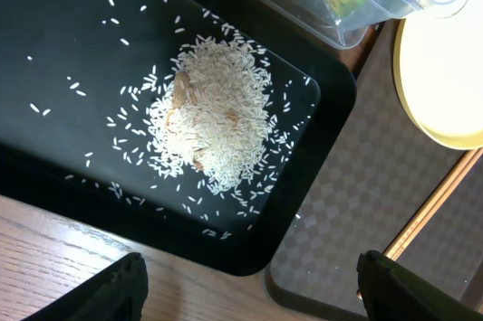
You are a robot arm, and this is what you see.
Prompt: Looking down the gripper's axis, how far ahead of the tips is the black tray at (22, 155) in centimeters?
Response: Around 12.3 centimetres forward.

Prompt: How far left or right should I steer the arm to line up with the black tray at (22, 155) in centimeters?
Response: Close to 16.7 centimetres to the left.

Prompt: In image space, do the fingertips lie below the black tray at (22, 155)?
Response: Yes.

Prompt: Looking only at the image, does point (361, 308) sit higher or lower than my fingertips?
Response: In the image, point (361, 308) appears lower than the fingertips.

